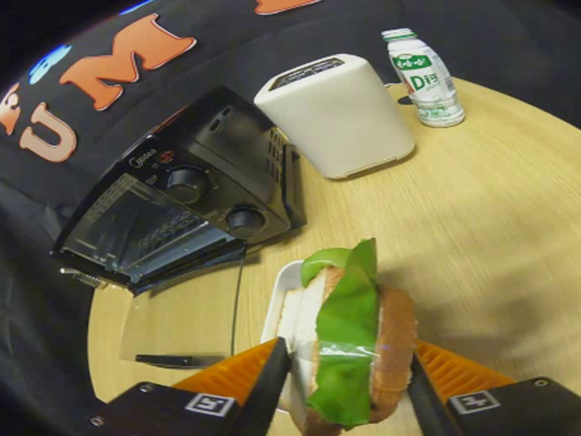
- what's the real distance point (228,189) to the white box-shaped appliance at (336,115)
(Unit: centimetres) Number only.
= 12.9
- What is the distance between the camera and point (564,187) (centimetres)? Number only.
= 16.1
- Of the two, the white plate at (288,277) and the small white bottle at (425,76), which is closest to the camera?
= white plate
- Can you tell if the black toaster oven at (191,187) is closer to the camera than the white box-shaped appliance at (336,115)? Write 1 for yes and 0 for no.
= 1
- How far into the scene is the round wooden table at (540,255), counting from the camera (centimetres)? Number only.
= 14.5
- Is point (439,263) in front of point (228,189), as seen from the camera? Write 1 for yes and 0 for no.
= 1
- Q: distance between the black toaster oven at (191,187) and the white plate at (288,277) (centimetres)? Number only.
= 11.6
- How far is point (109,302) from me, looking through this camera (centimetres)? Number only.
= 56.3
